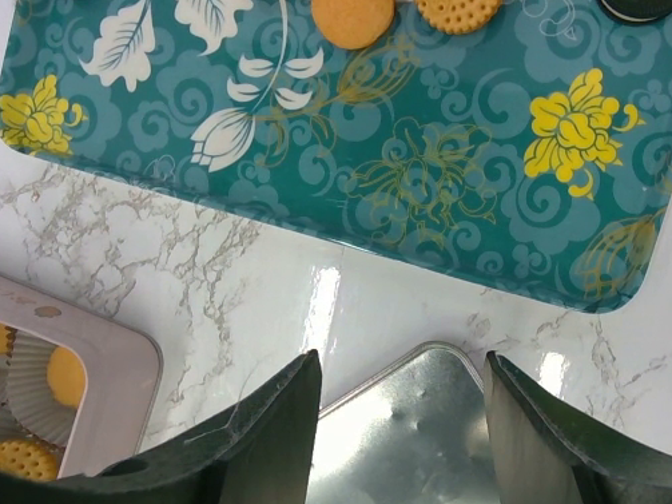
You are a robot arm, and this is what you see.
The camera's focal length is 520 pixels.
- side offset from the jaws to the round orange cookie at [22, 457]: left: 20.9 cm
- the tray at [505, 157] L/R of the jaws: right
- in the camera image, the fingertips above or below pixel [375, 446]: above
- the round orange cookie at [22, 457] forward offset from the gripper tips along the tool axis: 3.7 cm
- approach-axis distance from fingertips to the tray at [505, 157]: 14.8 cm
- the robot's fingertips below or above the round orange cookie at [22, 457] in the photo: above
